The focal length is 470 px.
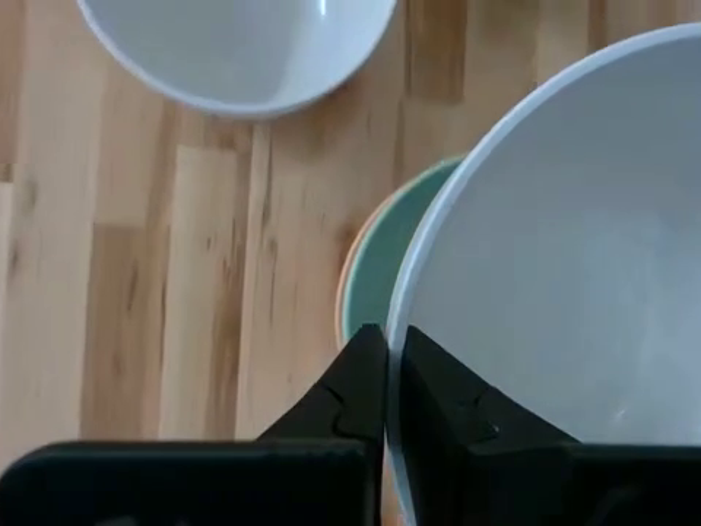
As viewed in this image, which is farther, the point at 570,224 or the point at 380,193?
the point at 380,193

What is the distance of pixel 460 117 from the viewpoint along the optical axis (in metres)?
0.307

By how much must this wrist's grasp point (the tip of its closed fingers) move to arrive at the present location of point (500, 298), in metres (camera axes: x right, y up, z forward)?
(0.029, 0.010, 0.018)

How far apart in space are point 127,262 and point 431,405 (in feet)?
0.812

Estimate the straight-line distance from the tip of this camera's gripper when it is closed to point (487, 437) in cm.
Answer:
5.0

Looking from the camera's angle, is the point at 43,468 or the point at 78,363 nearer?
the point at 43,468

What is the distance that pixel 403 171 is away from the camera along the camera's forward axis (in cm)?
30.0

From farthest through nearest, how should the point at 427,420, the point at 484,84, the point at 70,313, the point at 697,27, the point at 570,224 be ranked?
the point at 484,84
the point at 70,313
the point at 570,224
the point at 697,27
the point at 427,420

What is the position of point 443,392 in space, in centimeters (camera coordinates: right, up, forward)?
(1.4, -2.0, 7.3)

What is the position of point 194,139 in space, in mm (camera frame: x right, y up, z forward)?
(-92, 73, 282)

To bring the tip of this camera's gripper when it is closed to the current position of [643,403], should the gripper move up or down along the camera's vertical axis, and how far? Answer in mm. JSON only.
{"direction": "down", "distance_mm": 23}

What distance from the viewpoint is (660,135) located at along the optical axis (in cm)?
12.0

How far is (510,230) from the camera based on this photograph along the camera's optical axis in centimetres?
12.2

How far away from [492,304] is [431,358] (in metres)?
0.047

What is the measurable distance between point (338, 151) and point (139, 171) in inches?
4.65

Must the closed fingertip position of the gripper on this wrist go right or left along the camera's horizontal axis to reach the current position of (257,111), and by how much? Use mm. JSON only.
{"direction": "left", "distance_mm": 55}

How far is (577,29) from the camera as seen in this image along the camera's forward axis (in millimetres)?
321

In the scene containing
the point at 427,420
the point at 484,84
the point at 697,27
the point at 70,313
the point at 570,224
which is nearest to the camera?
the point at 427,420

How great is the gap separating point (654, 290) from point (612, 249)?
2.0 cm

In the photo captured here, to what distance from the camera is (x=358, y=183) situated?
29.6cm

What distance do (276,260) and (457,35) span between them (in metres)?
0.187

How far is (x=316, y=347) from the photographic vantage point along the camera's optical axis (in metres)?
0.290

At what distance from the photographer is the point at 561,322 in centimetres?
13.7

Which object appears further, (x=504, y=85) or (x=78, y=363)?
(x=504, y=85)

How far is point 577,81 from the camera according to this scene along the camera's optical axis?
4.00 inches

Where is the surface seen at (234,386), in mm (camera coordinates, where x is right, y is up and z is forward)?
(-69, -74, 282)

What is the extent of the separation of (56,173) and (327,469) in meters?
0.295
